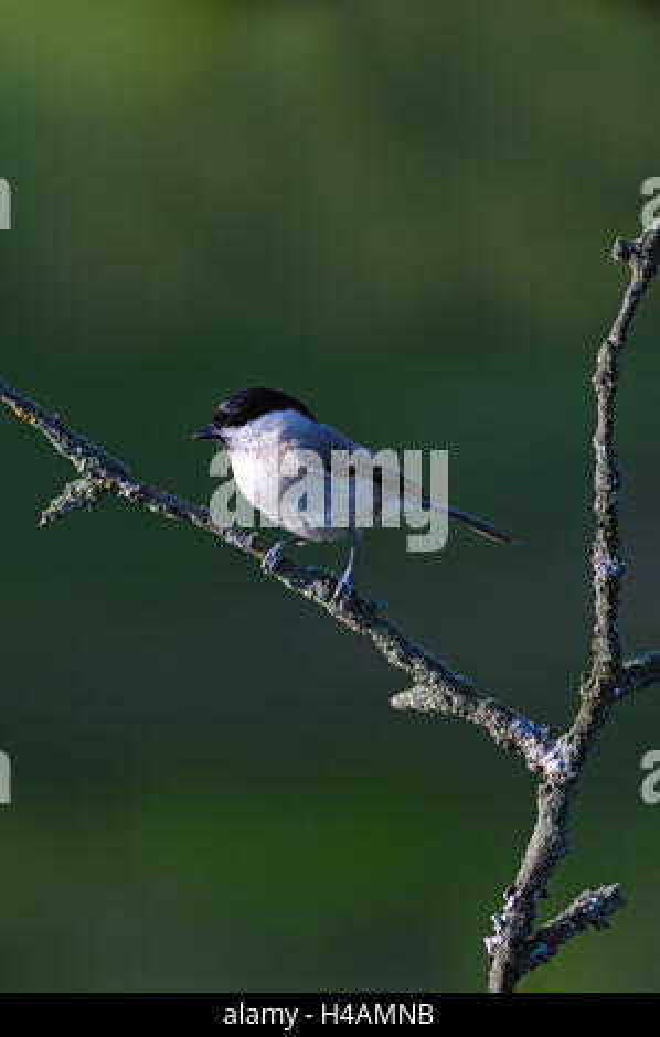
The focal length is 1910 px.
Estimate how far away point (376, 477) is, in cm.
66.3
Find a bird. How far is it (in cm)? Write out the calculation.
Pixel: (281, 460)
Edges: (213, 418), (508, 541)
Span in the image = sqrt((508 - 213)^2 + (541 - 418)^2) = 320 px
Actual span ≈ 11.0 cm
Distance from the camera = focal length * actual span / span in the image = 1910 * 11.0 / 320 = 65.7 cm
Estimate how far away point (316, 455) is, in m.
0.669
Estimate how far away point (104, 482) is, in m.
0.547
